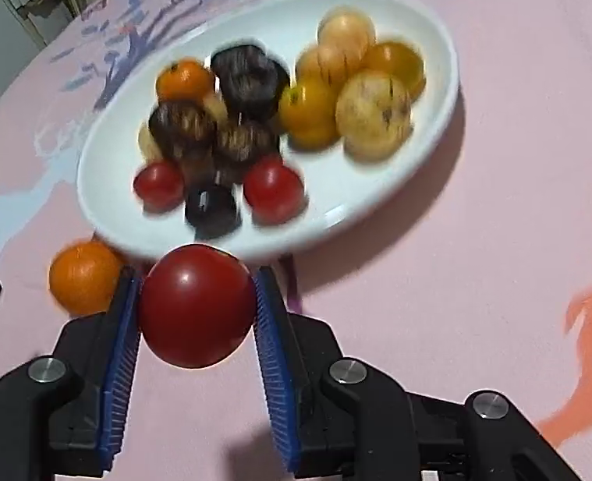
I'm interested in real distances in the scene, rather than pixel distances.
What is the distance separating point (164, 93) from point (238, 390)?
21.8 cm

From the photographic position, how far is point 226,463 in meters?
0.189

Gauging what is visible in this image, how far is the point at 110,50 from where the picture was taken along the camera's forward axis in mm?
517

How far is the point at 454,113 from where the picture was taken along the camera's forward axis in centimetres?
26.9

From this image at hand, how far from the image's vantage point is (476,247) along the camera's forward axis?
214 mm

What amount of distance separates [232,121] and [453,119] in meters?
0.135

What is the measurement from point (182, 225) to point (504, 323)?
7.18 inches

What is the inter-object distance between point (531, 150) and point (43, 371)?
241 millimetres

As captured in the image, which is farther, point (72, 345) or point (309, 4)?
point (309, 4)

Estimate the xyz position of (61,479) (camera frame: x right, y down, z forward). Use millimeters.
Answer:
(-108, 126, 200)

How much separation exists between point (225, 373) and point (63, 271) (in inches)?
4.15

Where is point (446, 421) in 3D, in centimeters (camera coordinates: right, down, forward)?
(2.8, 3.3, 8.1)

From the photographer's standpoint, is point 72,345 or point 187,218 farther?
point 187,218

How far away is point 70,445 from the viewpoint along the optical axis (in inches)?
2.58

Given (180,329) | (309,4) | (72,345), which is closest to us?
(72,345)

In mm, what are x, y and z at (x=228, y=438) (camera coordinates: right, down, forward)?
(-25, 87, 197)

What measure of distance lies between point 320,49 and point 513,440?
25.4cm

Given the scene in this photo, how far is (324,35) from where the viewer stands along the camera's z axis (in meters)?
0.308

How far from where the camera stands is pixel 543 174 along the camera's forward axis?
0.726ft

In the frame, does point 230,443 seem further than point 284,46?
No

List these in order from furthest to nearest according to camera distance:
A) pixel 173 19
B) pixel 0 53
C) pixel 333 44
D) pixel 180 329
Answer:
pixel 0 53, pixel 173 19, pixel 333 44, pixel 180 329

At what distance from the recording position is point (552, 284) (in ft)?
0.617

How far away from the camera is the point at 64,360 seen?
0.256ft
